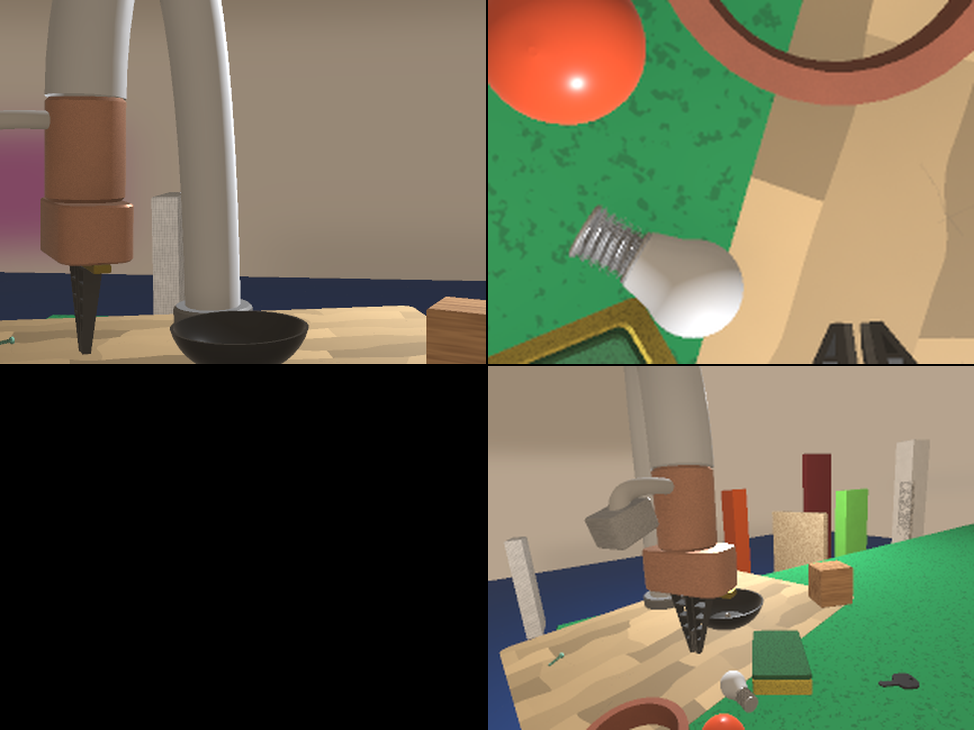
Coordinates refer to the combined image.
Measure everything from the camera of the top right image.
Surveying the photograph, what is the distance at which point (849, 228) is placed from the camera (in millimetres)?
197

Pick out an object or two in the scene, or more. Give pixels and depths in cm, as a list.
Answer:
- bulb [665, 273]: 18.1 cm
- ball [559, 41]: 15.0 cm

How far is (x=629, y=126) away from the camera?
0.640 feet

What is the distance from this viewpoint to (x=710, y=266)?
0.181 meters

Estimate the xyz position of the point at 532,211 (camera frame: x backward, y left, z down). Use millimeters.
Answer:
(-205, 59, 9)

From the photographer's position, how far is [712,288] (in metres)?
0.179

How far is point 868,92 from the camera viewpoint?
161 mm

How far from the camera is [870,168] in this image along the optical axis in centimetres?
19.2

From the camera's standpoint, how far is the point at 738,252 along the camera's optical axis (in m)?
0.203

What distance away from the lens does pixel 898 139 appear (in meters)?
0.188
